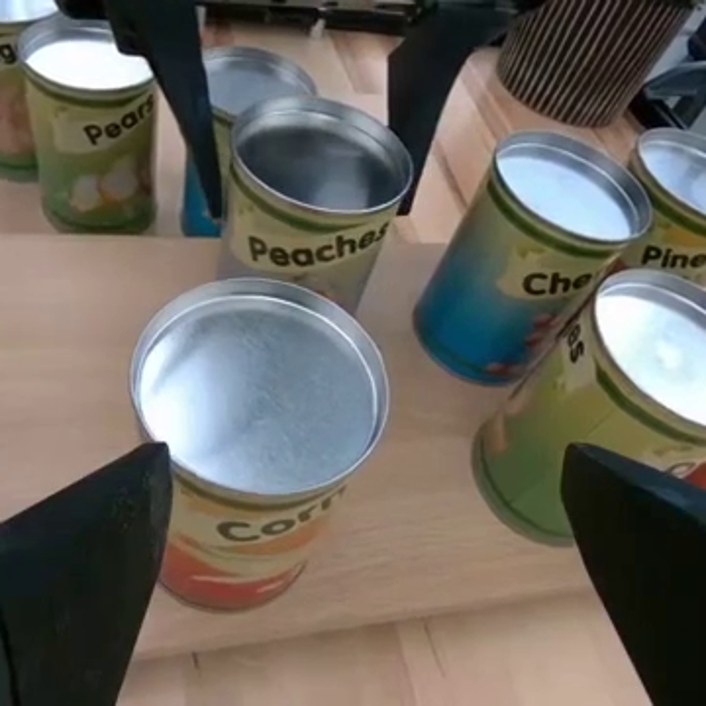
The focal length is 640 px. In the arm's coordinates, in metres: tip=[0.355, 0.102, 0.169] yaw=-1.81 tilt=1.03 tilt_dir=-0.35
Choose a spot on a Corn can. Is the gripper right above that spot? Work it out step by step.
Corn can: pixel (259, 432)
Going straight down, the gripper lands at: (254, 681)
Offset right in the picture ~ -0.017 m
Offset up in the picture ~ 0.032 m
Picture right, in the arm's axes = (cos(yaw), sin(yaw)) = (cos(-1.81), sin(-1.81)) = (-0.237, -0.972)
Picture up, in the arm's axes = (-sin(yaw), cos(yaw)) = (0.972, -0.237)
Move = offset right * picture right + offset up * picture up = -0.017 * (-0.237, -0.972) + 0.032 * (0.972, -0.237) = (0.035, 0.009) m
New position = tip + move = (0.355, 0.102) + (0.035, 0.009) = (0.390, 0.111) m
Distance to move = sqrt(0.035**2 + 0.009**2) = 0.036 m
Lined up (within 0.02 m)? 0.036 >= 0.02, so no
